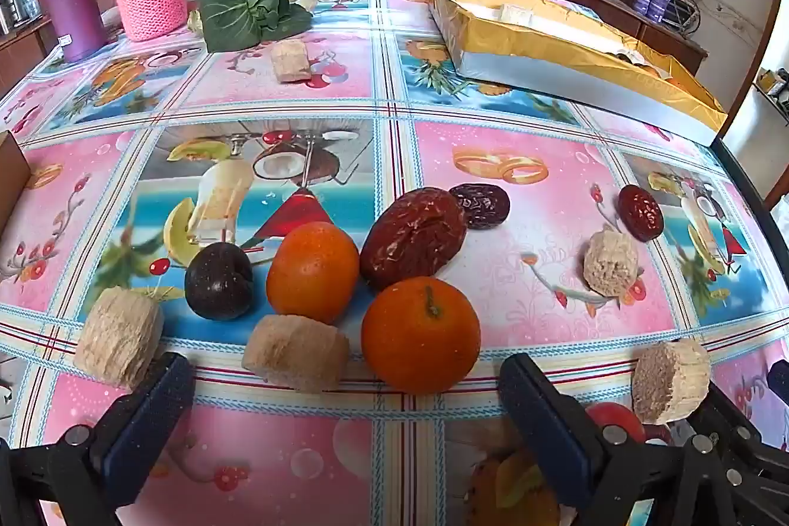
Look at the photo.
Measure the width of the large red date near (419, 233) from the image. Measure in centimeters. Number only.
2.7
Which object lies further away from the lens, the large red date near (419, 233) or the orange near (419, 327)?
large red date
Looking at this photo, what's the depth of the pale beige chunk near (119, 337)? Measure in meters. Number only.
0.093
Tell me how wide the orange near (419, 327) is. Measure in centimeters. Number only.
3.4
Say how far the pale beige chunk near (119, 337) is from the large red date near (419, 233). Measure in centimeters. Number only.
10.2
